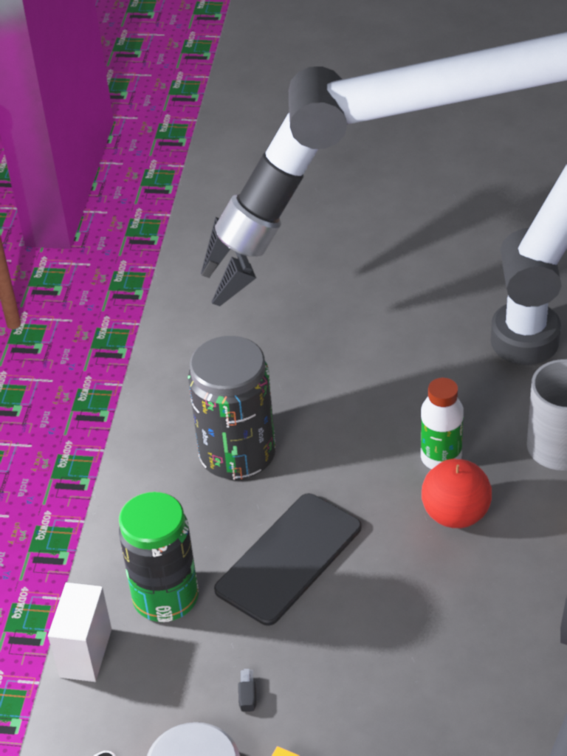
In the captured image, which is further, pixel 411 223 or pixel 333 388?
pixel 411 223

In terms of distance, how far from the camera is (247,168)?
2.070m

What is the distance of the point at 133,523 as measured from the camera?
1.494 metres

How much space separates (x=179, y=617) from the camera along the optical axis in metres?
1.565

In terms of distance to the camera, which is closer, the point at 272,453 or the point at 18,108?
the point at 272,453

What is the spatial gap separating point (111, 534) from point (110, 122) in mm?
1943

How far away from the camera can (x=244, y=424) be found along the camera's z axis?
163.1 centimetres

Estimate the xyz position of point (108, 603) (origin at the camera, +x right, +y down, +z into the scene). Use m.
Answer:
(-0.175, 0.225, 1.590)

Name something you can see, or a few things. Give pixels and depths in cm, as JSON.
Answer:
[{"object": "bottle", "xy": [441, 423], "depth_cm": 163.8}, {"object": "plug", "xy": [246, 691], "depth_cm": 149.2}]

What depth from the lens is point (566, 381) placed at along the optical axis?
5.522 feet

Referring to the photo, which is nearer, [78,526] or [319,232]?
[319,232]

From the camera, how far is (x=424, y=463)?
5.564ft

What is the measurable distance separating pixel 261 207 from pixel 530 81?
310mm

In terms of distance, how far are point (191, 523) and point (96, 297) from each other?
148.6 cm

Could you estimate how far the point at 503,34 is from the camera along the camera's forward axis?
7.397 feet

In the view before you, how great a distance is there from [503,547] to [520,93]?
0.782 m

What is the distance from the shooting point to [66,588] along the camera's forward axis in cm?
151.9

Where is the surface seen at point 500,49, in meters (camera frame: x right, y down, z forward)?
(0.213, -0.323, 1.568)
